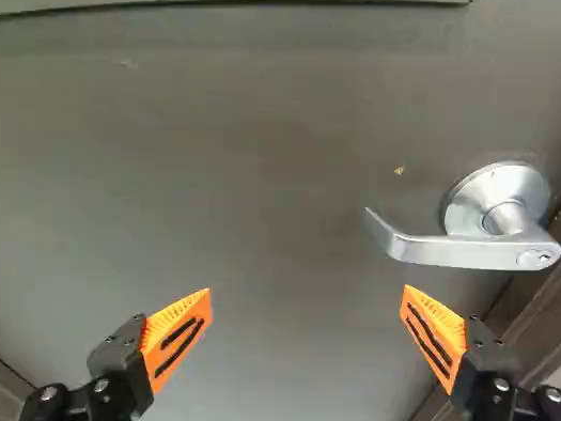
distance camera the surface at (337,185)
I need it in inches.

Approximately 9 in.

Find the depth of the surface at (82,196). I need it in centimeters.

27 cm, roughly.

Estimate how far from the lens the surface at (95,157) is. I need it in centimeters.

Roughly 25 cm.

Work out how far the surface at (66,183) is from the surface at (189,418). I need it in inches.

That's roughly 23 in.

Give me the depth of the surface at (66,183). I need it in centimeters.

About 27 cm from the camera.

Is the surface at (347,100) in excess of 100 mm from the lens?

yes

